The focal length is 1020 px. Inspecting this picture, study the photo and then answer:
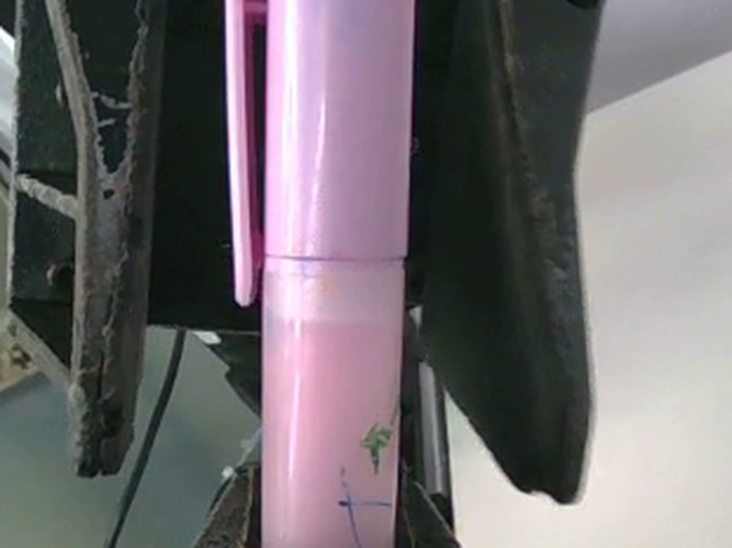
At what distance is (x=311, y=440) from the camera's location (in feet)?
0.32

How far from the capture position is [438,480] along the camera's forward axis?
59.8cm

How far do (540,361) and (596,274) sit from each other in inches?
21.54

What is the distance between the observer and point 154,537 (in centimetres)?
68.7

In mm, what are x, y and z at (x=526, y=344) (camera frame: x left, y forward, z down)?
(-19, 123, 9)

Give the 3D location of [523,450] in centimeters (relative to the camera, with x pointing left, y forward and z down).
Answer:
(-1.9, 12.2, 2.2)

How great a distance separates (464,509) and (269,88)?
1.655 feet

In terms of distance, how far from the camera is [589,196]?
707 millimetres

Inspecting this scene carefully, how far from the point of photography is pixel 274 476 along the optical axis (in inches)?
3.96

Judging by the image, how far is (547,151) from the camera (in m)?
0.14

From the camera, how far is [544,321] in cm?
12.2

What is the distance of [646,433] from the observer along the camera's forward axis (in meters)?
0.55

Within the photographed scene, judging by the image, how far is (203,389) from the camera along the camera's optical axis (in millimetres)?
777

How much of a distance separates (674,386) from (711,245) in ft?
0.34

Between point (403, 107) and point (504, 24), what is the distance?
51mm

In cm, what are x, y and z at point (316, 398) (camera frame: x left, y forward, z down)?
(0.5, 9.8, 1.2)
